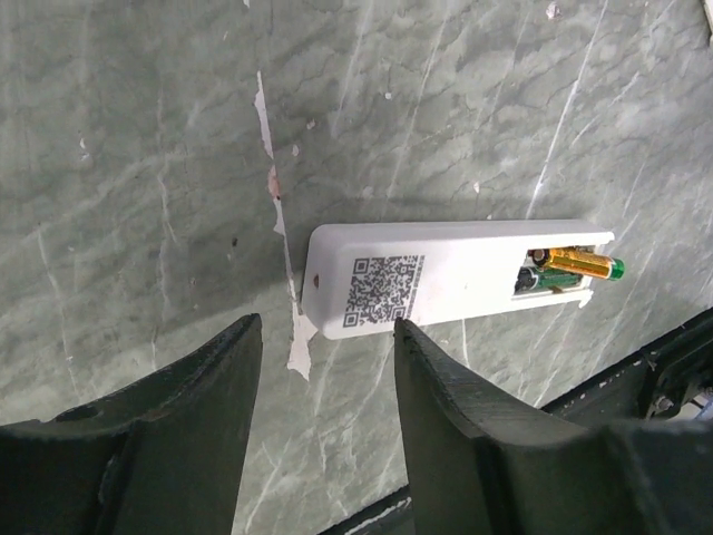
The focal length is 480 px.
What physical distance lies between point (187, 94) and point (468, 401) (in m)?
0.104

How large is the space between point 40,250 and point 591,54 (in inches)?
8.27

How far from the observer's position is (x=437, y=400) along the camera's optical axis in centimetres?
8.4

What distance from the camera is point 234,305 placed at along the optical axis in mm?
161

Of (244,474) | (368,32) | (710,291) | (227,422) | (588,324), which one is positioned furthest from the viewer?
(710,291)

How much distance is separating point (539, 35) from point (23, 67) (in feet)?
0.546

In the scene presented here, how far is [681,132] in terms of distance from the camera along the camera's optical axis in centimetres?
25.5

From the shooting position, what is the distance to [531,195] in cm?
21.5

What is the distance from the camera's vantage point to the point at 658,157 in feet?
0.832

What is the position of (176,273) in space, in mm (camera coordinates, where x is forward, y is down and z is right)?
(146, 2, -55)

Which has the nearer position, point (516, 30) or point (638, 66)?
point (516, 30)

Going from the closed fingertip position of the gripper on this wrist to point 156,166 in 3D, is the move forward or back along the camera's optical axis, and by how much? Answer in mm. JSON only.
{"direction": "back", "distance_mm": 18}

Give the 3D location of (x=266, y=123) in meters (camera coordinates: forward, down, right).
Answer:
(0.141, -0.042, -0.026)

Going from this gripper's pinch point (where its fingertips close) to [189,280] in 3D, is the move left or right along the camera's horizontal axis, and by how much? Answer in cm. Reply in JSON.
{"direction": "left", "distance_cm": 4.3}

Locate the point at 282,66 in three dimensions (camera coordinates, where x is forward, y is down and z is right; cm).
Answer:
(13.7, -5.7, -2.1)

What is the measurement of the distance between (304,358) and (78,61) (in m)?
0.122

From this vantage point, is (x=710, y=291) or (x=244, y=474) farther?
(x=710, y=291)

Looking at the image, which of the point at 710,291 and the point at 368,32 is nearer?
the point at 368,32

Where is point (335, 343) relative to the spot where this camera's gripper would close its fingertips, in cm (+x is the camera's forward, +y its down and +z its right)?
(4.3, 1.2, 0.1)

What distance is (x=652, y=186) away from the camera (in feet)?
0.859

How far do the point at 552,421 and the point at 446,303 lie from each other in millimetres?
110

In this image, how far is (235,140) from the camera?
139 millimetres

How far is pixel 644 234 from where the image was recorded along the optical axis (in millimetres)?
279

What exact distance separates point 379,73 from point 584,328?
0.211 metres

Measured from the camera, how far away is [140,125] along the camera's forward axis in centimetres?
12.4

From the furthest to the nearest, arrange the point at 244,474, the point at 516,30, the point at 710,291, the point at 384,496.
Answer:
1. the point at 710,291
2. the point at 384,496
3. the point at 244,474
4. the point at 516,30

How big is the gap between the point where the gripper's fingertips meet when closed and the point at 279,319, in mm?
30
